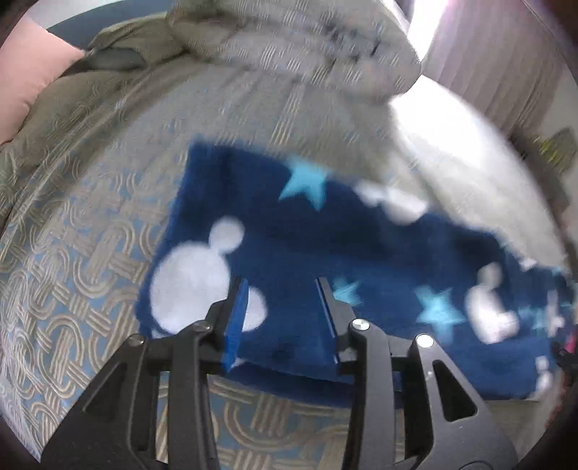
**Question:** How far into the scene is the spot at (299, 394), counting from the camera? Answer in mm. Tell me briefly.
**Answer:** The spot at (299, 394) has a depth from the camera of 138 millimetres.

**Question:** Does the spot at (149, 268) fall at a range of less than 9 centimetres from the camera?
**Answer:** nope

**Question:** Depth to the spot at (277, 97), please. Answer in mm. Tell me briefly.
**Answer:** The z-distance from the camera to the spot at (277, 97) is 382 millimetres.

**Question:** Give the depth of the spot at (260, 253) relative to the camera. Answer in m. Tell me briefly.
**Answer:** In camera coordinates, the spot at (260, 253) has a depth of 0.186 metres.

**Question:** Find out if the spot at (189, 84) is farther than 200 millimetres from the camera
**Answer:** yep

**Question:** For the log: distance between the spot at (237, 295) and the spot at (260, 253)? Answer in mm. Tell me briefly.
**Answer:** The Euclidean distance from the spot at (237, 295) to the spot at (260, 253) measures 87 millimetres.

